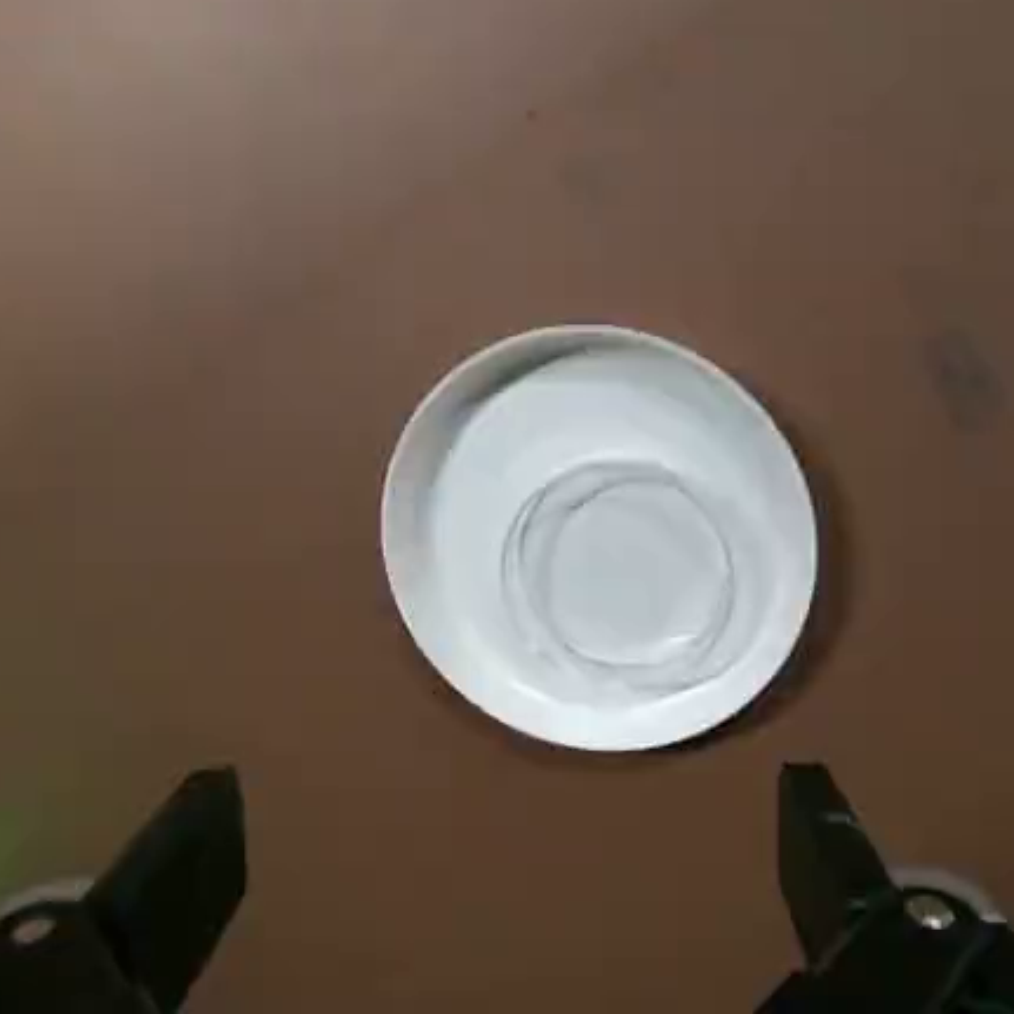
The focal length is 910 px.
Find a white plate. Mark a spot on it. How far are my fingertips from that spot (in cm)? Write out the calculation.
Where the fingertips would meet: at (517, 772), depth ≈ 15.6 cm
White plate: at (598, 518), depth ≈ 39.3 cm
Forward = object depth − fingertip depth = 39.3 − 15.6 = 23.7 cm
Right of the fingertips ≈ 2.2 cm
Down from the fingertips ≈ -2.6 cm
Straight-line distance = √(forward² + right² + down²) = √(23.7² + 2.2² + (-2.6)²) = 23.9 cm
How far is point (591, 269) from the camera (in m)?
0.375
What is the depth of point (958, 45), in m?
0.329
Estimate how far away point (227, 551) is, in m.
0.441
